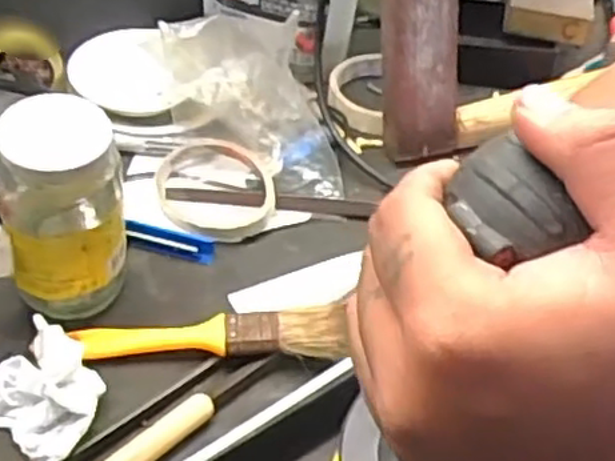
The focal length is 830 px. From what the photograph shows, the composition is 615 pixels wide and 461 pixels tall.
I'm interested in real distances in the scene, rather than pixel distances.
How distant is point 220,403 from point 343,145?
0.814ft

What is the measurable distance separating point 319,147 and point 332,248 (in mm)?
87

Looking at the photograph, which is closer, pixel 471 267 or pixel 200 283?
pixel 471 267

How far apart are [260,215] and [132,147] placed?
120mm

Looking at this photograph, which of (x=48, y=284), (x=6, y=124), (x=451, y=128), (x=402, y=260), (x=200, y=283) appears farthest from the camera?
(x=451, y=128)

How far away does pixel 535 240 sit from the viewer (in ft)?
0.748

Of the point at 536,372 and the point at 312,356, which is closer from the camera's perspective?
the point at 536,372

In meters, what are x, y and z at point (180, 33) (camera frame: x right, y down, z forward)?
(-0.094, -0.146, 0.614)

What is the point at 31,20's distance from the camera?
0.631 m

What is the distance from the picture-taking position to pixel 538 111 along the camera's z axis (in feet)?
0.749

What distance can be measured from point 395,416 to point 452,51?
43.8 cm

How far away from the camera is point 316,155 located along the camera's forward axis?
62.3cm

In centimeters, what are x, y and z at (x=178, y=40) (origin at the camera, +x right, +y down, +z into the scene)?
(-9.6, -14.2, 61.5)

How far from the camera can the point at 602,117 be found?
21.8 cm

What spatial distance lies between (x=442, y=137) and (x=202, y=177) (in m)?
0.189

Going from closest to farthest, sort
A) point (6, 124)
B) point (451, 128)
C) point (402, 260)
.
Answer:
point (402, 260)
point (6, 124)
point (451, 128)

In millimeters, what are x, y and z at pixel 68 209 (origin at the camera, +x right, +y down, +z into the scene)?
(-134, -12, 465)

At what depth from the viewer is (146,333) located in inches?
20.00

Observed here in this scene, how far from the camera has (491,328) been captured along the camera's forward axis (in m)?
0.205

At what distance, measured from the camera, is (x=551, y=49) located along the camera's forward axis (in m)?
0.702

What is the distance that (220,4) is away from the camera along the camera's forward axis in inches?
27.04

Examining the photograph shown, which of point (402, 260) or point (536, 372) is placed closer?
point (536, 372)

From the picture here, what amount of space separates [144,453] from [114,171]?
0.524 ft
